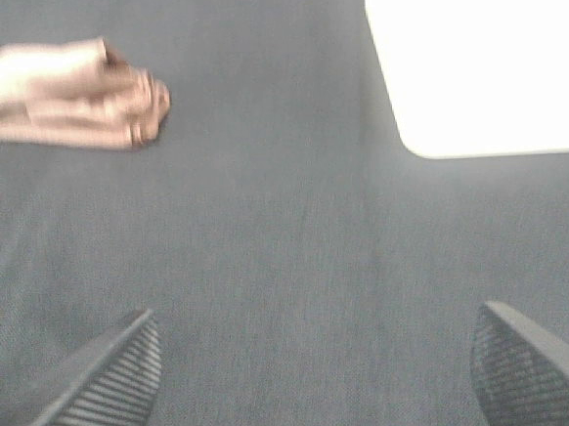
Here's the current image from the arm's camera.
Q: How far is the bin at (493, 70) in front of your fingers, counting only the gripper's forward direction, in inches? A rough figure will do. Digits only.
A: 11
Q: The gripper needs to line up with the bin at (493, 70); what side-to-side move does that take, in inches? A rough figure will do.
A: right by 6
Q: Up or down in my own frame, to aim at the bin at (493, 70)?
A: up
